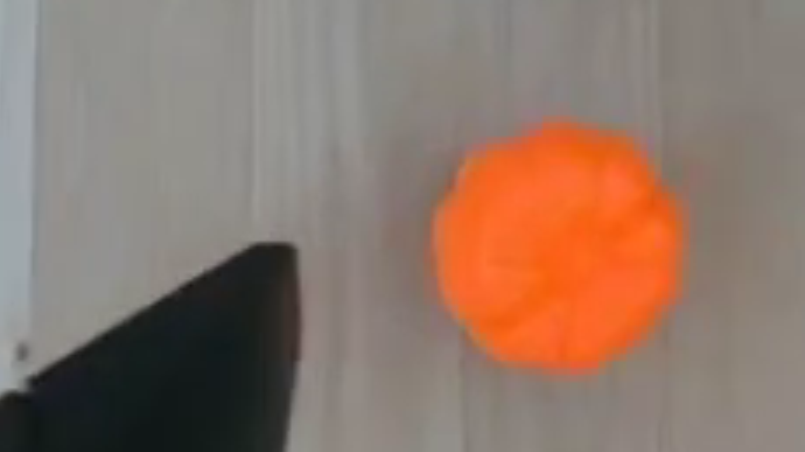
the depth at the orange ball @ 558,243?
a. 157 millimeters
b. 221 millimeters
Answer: b. 221 millimeters
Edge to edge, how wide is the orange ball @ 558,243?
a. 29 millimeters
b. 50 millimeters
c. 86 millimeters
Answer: b. 50 millimeters
